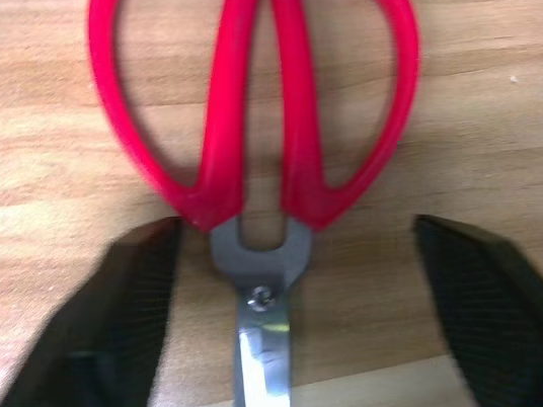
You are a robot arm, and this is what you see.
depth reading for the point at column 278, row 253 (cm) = 10.7
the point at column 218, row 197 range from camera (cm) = 10.4
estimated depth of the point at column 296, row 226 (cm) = 10.8
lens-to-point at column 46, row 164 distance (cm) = 10.8
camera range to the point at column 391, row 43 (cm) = 11.9
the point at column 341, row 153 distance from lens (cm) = 11.6
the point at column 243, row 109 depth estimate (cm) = 10.7
